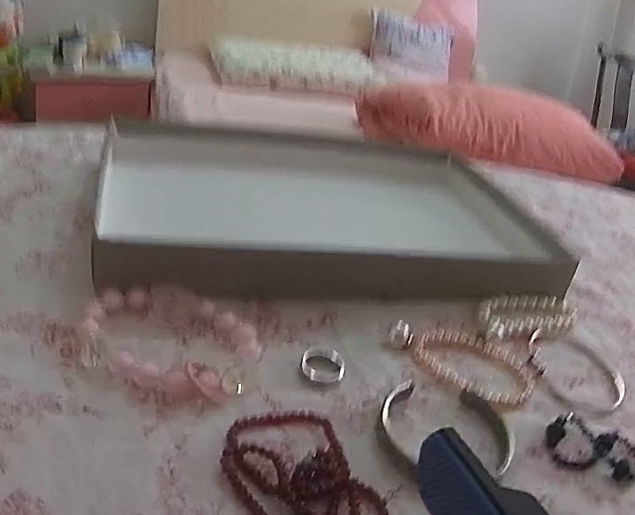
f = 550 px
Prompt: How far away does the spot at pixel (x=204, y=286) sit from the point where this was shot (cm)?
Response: 29.1 cm

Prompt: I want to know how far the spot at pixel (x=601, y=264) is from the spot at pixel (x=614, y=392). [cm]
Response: 19.8 cm

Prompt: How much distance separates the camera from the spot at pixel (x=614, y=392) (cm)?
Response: 30.4 cm

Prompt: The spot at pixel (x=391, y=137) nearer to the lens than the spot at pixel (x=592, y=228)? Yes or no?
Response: no

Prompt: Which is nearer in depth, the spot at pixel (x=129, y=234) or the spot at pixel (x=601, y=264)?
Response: the spot at pixel (x=129, y=234)

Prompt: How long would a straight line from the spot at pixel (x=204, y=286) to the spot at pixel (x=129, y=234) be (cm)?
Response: 7.7 cm

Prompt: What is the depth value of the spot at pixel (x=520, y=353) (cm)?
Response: 31.8 cm

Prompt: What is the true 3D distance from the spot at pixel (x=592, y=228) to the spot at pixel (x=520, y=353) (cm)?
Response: 30.6 cm

